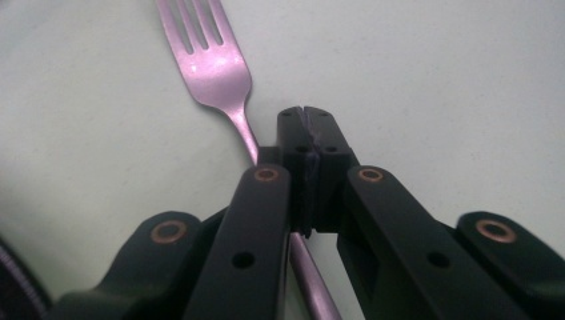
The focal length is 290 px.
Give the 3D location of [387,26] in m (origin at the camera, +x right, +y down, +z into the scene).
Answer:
(0.048, -0.061, 0.132)

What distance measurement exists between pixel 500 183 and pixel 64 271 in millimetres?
176

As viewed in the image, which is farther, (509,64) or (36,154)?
(509,64)

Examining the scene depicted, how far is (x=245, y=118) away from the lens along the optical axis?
0.110 meters

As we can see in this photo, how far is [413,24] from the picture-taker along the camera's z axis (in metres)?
0.135

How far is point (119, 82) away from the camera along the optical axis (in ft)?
0.338

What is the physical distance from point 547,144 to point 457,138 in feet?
0.171

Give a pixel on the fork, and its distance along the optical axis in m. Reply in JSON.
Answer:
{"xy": [213, 63], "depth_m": 0.111}

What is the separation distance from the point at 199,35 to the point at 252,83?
0.027 metres

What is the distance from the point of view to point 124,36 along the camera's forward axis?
0.106 metres

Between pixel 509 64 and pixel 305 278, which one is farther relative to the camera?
pixel 509 64

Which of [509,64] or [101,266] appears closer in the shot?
[101,266]

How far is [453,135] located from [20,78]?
0.170 metres

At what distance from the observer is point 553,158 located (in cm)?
14.2

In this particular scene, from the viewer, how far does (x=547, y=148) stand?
0.464 ft

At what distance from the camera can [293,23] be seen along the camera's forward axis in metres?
0.122

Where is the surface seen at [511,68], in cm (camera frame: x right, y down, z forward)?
(11.4, -4.6, 14.3)

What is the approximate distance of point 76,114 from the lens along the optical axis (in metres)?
0.099
